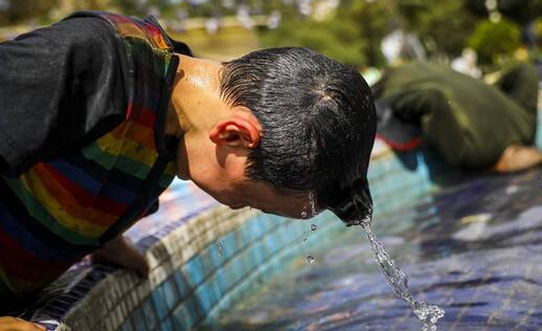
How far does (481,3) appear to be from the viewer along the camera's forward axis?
112 ft

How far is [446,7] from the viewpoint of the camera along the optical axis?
118ft

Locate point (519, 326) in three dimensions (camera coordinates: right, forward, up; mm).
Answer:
(800, 2129, -517)

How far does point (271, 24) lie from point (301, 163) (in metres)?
27.6

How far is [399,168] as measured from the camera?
5.34 m

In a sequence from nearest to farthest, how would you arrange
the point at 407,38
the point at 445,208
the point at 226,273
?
the point at 226,273, the point at 445,208, the point at 407,38

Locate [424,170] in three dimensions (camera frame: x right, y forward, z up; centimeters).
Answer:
(127, 554, -4)

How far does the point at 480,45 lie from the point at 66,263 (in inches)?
892

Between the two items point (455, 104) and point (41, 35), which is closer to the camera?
point (41, 35)

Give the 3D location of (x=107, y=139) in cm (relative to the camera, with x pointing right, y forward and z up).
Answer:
(-38, 162, 6)

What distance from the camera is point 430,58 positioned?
33739mm

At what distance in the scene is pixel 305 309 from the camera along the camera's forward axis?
2.93 meters

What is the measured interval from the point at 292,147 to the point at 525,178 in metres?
3.50

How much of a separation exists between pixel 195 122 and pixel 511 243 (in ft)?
6.60

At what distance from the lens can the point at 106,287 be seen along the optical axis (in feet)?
7.26

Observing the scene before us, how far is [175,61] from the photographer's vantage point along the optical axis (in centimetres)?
173

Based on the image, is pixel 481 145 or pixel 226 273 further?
pixel 481 145

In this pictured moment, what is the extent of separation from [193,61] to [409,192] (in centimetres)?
378

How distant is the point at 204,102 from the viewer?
5.59 ft

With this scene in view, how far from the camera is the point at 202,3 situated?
34378mm

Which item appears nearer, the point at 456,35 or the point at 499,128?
the point at 499,128

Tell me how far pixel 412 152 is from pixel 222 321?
282 cm

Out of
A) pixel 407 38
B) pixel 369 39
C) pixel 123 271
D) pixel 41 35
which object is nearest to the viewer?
pixel 41 35
